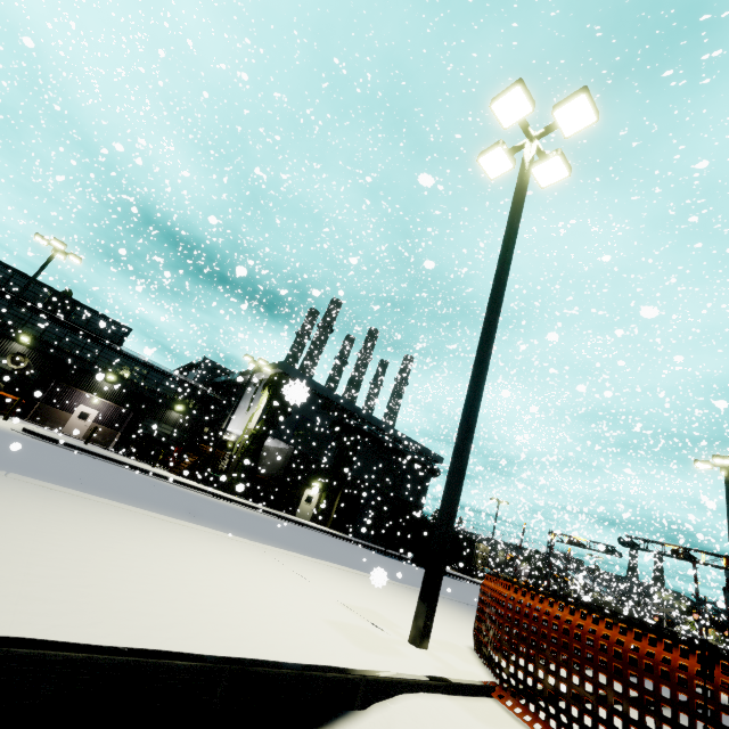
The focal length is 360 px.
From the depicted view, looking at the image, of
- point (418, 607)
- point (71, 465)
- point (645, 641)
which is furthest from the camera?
point (71, 465)

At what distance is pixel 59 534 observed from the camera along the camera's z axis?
3.61m

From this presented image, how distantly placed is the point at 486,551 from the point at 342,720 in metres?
53.1

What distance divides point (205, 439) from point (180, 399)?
15.2 ft

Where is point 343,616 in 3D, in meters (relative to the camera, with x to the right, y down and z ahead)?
(-0.26, 3.09, 4.46)

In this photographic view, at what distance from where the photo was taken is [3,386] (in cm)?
2614

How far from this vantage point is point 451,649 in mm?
4816

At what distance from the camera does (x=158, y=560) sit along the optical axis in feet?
13.0

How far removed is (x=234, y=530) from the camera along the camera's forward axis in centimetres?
1090

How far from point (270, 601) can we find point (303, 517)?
2882 cm

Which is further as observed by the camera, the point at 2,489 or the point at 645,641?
the point at 2,489

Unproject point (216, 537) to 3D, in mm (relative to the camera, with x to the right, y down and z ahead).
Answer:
(-2768, 3238, 6840)

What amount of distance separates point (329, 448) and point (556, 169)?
92.7 feet

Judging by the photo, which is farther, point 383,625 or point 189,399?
point 189,399

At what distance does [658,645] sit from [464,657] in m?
2.50

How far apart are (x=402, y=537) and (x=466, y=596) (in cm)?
999

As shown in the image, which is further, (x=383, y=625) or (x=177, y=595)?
(x=383, y=625)

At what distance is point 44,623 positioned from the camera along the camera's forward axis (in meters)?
2.01

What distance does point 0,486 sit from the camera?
464cm

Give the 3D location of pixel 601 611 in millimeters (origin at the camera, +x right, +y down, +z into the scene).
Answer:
(2202, 2286, 3379)

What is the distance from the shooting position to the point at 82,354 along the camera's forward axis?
29812 millimetres

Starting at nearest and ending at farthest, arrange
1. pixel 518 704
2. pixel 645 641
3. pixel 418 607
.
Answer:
1. pixel 645 641
2. pixel 518 704
3. pixel 418 607

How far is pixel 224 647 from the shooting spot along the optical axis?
2521 millimetres
